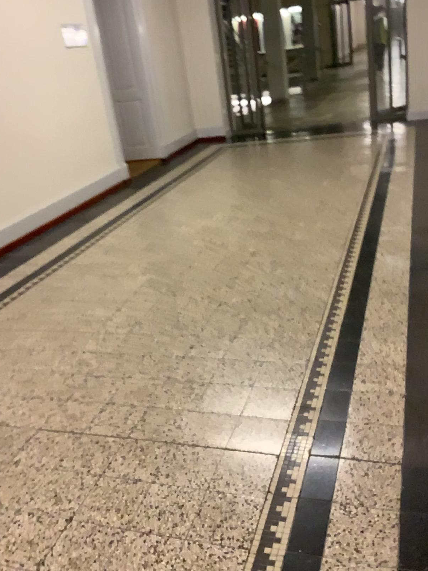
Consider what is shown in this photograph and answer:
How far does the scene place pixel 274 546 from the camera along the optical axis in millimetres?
1658

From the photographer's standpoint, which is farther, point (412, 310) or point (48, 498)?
point (412, 310)

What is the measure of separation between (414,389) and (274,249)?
183 cm

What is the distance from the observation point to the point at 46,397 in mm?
2568

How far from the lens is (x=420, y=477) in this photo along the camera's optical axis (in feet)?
6.03

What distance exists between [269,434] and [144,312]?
133 centimetres

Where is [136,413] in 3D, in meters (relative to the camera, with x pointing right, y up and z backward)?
(-0.32, -0.52, -2.36)

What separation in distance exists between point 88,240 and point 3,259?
68cm

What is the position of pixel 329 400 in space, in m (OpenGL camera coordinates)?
(0.46, -0.46, -2.30)

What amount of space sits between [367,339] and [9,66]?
3813 millimetres

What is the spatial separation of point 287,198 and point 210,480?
3.38 metres

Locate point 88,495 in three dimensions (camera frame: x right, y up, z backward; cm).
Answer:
(-42, -71, -196)

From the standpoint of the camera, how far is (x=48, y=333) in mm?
3170

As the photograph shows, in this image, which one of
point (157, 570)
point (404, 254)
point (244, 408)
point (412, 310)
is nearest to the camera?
point (157, 570)

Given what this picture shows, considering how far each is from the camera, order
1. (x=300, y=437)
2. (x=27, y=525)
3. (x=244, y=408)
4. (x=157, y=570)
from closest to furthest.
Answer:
1. (x=157, y=570)
2. (x=27, y=525)
3. (x=300, y=437)
4. (x=244, y=408)

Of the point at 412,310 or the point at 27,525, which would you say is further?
the point at 412,310

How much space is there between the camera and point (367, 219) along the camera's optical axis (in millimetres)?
4175

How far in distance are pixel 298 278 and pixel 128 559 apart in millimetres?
2055

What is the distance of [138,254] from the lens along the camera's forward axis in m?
4.20

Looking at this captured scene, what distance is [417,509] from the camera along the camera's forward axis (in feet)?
5.65

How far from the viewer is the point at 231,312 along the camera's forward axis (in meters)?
3.11

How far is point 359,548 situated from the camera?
1619 mm
